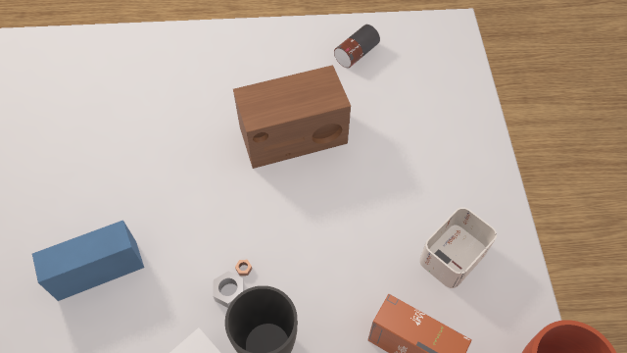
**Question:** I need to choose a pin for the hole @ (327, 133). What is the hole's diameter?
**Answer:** 3.9 centimeters

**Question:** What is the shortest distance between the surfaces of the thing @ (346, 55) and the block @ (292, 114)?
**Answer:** 6.3 centimeters

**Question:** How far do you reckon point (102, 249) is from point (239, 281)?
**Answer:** 14.7 centimeters

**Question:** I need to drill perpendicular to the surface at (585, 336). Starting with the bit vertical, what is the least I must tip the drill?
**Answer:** 89 deg

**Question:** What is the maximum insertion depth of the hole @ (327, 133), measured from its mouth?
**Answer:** 0.8 centimeters

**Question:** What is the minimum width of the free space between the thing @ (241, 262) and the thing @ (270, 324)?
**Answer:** 5.4 centimeters

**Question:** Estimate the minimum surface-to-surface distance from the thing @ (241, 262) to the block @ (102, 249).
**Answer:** 10.3 centimeters

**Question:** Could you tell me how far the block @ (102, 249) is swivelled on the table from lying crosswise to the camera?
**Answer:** 24 deg

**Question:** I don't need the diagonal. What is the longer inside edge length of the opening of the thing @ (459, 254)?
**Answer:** 6.8 centimeters

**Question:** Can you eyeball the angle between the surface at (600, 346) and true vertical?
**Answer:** 1 deg

